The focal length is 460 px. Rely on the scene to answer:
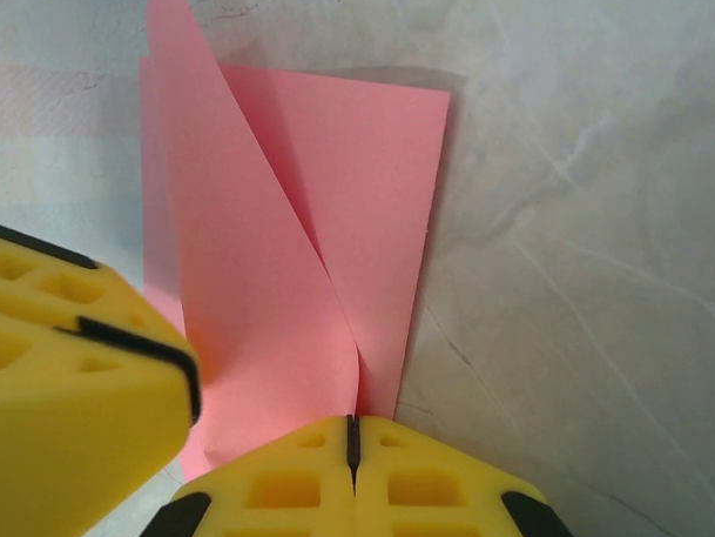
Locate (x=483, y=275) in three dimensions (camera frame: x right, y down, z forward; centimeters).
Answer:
(1.9, 0.1, 7.2)

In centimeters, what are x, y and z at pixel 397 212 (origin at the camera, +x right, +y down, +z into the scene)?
(0.7, -1.0, 7.8)

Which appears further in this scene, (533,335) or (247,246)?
(247,246)

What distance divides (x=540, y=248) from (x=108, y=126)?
5.14 inches

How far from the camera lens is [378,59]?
0.248 feet

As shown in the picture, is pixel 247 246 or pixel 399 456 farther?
pixel 247 246

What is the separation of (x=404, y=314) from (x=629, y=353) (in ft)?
0.114

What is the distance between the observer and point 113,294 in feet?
0.296

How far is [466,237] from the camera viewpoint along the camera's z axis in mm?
72

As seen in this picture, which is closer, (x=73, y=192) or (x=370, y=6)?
(x=370, y=6)

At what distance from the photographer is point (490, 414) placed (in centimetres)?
7.6

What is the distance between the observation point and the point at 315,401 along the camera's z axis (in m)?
0.097

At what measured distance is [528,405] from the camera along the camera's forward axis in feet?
0.234

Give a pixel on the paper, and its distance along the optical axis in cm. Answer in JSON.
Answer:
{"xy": [318, 185], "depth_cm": 8.7}

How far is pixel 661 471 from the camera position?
6.2 centimetres

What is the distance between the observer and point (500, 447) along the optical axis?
0.076 metres

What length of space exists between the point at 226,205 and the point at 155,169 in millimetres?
41

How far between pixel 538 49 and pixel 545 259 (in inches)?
1.10
